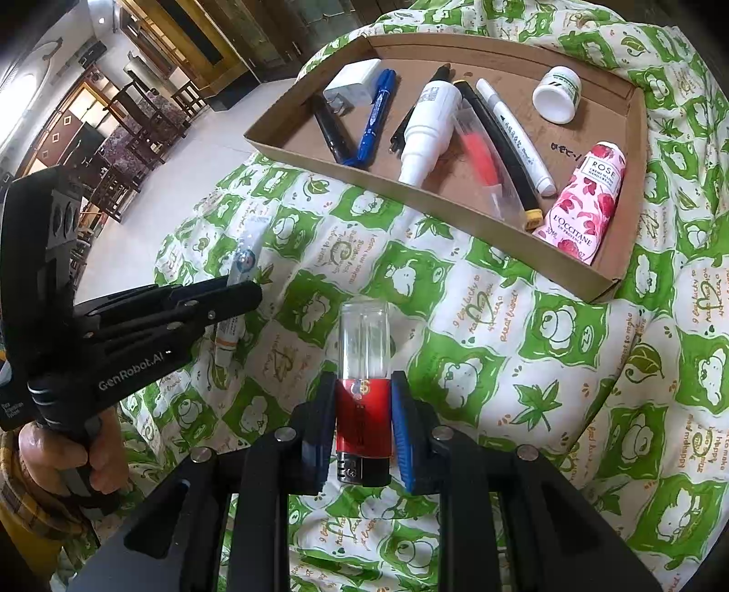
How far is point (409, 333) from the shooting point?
0.498 feet

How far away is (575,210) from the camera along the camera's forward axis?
0.120m

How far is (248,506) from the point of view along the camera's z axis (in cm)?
4.9

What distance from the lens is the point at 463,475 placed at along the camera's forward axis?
6.0 cm

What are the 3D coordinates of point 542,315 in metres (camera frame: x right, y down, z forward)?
(0.096, 0.004, 0.130)

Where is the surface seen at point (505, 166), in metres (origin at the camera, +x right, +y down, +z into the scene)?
(0.087, -0.087, 0.142)

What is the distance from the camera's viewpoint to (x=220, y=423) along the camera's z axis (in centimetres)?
16.7

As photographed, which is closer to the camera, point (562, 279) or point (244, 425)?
point (562, 279)

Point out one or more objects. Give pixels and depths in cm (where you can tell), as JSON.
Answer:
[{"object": "lighter", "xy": [365, 410], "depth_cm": 10.6}, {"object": "tube", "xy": [243, 259], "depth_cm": 17.2}, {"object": "tray", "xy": [346, 163]}]

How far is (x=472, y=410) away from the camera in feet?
0.418

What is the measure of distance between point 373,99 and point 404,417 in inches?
10.71

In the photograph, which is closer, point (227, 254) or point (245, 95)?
point (227, 254)

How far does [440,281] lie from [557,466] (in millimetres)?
121

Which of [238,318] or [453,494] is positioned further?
[238,318]

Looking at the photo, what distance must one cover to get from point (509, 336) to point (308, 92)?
0.301 metres

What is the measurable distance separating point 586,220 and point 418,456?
149 mm

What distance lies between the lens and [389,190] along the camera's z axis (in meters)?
0.164

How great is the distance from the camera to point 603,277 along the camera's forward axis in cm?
8.8
